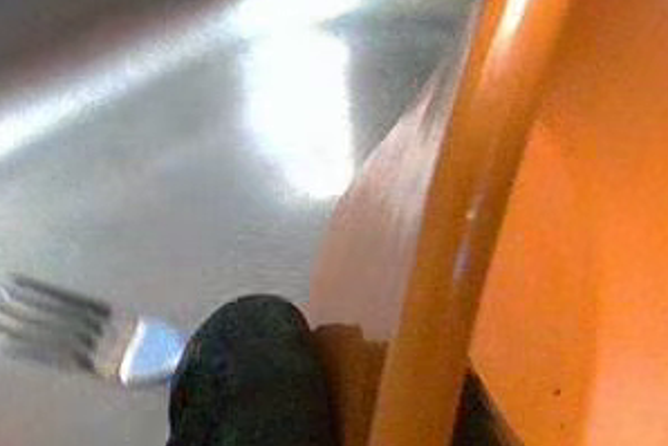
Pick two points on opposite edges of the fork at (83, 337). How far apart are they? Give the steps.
Physical size ≈ 2.4 cm
Edge pixels: (73, 371), (97, 298)
Size in the image = √((97 - 73)² + (371 - 298)²) = 77 px
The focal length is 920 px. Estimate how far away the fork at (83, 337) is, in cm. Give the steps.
Depth = focal length × physical size / size in the image = 920 × 2.4 / 77 = 28.7 cm
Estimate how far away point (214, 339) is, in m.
0.086
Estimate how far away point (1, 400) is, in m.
0.263
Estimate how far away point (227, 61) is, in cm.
31.2
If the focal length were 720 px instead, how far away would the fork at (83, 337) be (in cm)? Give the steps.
Depth = focal length × physical size / size in the image = 720 × 2.4 / 77 = 22.4 cm
